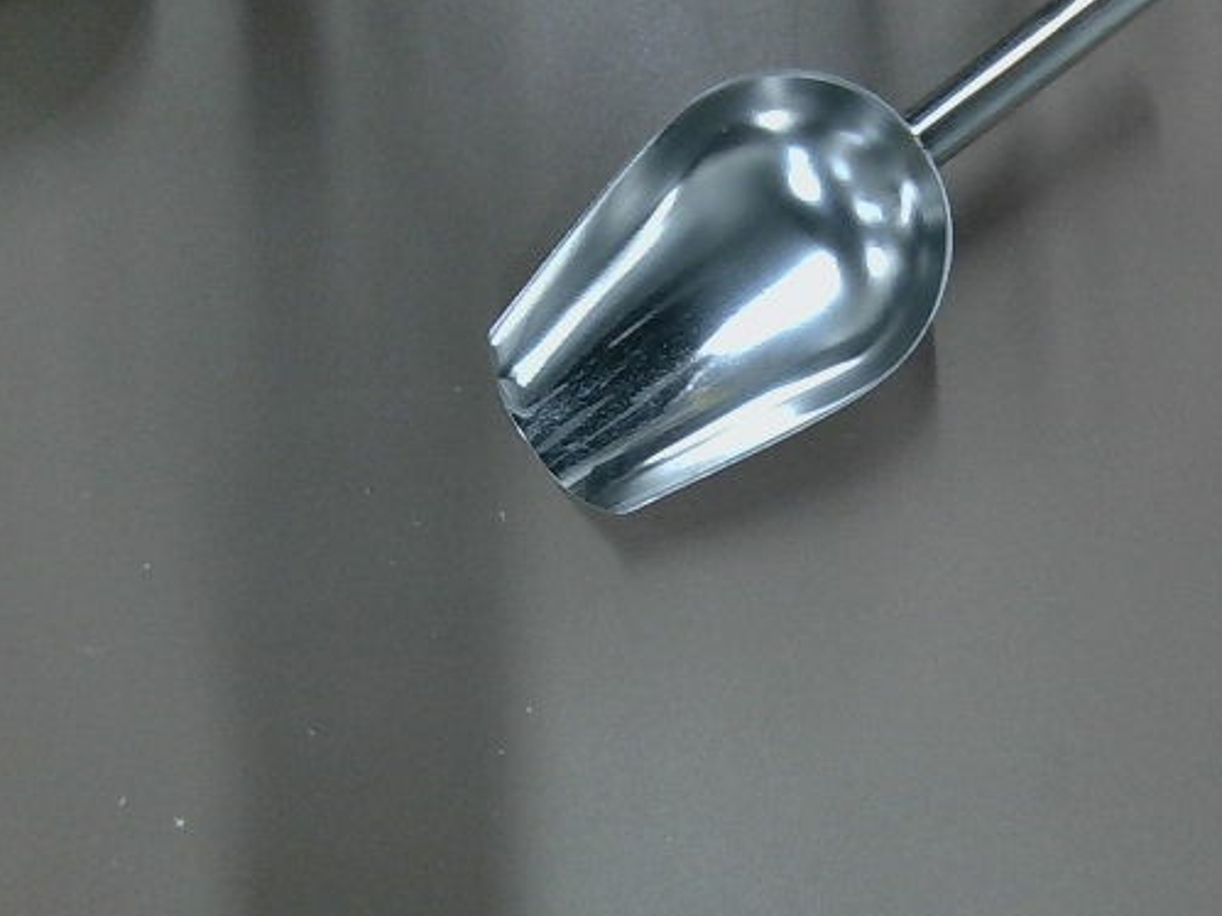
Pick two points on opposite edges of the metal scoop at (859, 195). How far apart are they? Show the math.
Real size ≈ 8.2 cm
Edge pixels: (742, 78), (945, 281)
Size in pixels = √((945 − 742)² + (281 − 78)²) = 287 px
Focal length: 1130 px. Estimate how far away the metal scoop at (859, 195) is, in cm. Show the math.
Depth = focal length × real size ÷ size in pixels = 1130 × 8.2 ÷ 287 = 32.3 cm
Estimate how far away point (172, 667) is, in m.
0.365
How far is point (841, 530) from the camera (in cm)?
36.6
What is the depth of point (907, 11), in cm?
36.4
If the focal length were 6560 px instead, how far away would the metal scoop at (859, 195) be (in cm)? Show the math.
Depth = focal length × real size ÷ size in pixels = 6560 × 8.2 ÷ 287 = 187.4 cm
